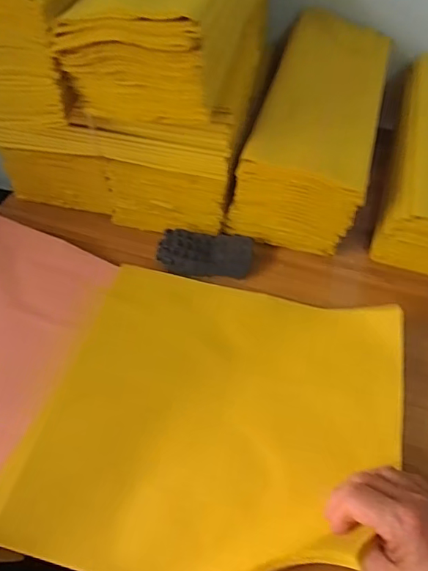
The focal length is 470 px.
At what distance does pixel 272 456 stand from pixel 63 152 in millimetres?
401

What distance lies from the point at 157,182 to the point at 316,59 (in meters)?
0.246

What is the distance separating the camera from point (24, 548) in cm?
37.4

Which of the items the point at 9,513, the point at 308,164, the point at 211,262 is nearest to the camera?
the point at 9,513

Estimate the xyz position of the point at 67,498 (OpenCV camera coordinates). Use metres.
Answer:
(-0.125, 0.180, 0.396)

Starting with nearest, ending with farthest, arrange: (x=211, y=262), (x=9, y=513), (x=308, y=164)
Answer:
(x=9, y=513), (x=308, y=164), (x=211, y=262)

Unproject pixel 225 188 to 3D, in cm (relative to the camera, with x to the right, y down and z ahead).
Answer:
(1.3, -11.0, 53.1)

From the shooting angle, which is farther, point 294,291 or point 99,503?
point 294,291

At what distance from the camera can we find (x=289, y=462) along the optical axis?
1.357 ft

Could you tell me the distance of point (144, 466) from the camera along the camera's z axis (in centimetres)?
41.6

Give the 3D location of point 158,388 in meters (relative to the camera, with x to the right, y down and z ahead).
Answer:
(-0.054, 0.100, 0.454)

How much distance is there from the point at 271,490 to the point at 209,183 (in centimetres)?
32.5

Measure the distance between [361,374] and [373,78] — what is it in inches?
14.23

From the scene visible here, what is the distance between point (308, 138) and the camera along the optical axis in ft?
1.653

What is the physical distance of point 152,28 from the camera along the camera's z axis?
384 millimetres

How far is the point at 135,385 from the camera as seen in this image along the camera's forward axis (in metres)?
0.454

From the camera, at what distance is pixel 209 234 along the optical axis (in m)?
0.571

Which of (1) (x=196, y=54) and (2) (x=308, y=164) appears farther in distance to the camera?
(2) (x=308, y=164)

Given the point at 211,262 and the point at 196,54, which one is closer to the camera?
the point at 196,54

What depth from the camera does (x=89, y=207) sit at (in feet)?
2.023

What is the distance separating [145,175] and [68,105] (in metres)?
0.119

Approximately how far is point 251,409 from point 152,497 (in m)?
0.116

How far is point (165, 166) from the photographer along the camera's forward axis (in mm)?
538
